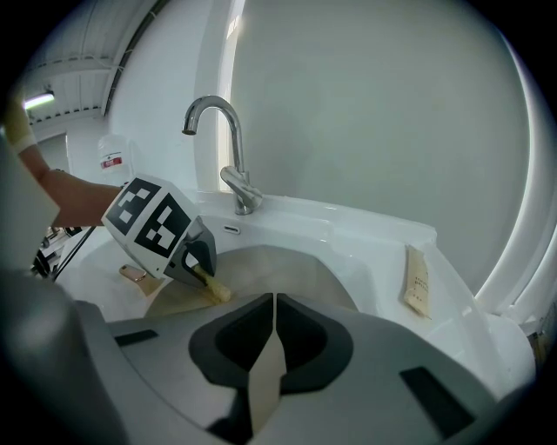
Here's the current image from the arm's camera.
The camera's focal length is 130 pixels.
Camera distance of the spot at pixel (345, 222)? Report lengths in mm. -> Looks like 289 millimeters.
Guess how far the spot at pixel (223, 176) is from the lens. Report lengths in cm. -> Somewhere near 21 centimeters.
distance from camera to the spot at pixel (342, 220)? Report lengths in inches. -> Close to 11 inches.
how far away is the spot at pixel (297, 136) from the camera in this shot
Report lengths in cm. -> Maybe 38 centimeters.
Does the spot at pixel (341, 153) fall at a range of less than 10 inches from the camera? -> no
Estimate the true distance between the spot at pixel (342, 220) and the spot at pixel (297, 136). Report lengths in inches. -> Around 12 inches, point to point.
